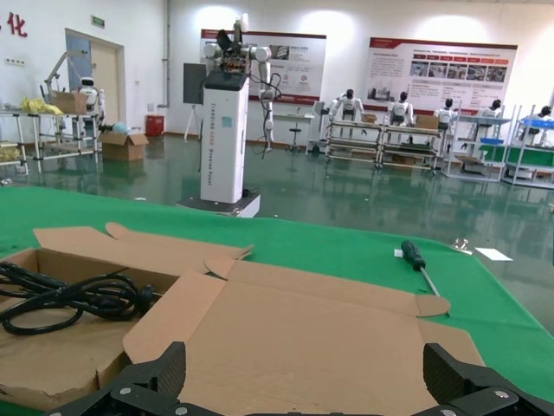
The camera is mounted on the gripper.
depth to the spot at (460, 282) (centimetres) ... 59.2
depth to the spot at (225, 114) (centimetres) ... 245.1
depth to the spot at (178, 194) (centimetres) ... 380.5
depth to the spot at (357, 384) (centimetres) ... 29.2
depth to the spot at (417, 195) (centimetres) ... 452.6
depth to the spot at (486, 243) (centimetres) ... 310.7
